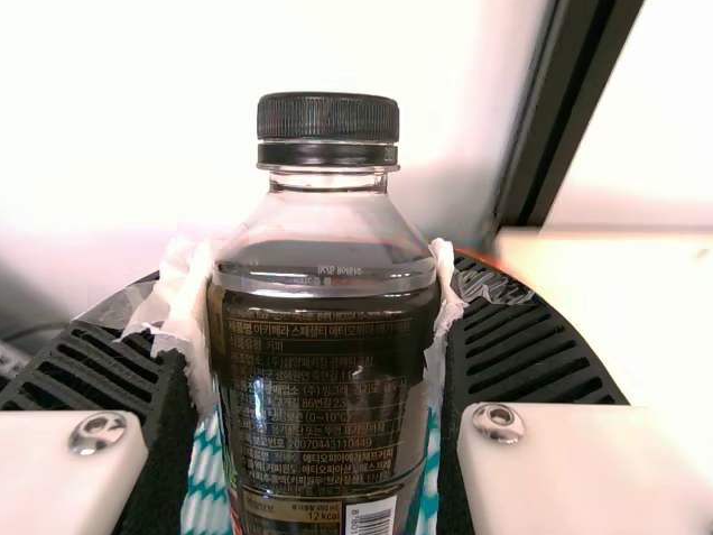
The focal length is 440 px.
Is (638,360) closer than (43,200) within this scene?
Yes

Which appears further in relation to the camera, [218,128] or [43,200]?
[43,200]

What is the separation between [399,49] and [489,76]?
7.2 cm

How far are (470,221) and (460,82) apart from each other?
0.153m

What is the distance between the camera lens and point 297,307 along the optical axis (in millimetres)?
88

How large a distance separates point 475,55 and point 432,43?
0.034 metres

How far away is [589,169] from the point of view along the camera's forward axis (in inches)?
15.78

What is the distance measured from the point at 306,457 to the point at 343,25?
0.307 m

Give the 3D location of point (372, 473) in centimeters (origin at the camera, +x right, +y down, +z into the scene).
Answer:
(0.4, 4.7, 10.0)

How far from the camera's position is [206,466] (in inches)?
12.35

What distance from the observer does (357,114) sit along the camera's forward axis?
0.096 m

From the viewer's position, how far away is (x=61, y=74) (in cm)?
36.3

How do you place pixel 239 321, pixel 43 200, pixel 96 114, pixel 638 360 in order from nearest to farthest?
pixel 239 321
pixel 638 360
pixel 96 114
pixel 43 200

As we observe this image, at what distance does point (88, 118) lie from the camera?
401 mm

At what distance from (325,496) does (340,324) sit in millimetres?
41

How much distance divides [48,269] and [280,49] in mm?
499

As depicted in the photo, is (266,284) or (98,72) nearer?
(266,284)

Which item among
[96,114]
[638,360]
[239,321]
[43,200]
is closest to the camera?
[239,321]

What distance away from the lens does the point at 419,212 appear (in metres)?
0.471

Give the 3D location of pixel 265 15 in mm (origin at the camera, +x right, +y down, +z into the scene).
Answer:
(-66, -183, 312)

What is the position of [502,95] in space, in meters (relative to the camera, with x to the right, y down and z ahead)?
(0.117, -0.137, 0.345)

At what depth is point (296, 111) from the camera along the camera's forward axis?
96 millimetres

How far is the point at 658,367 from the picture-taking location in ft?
1.042
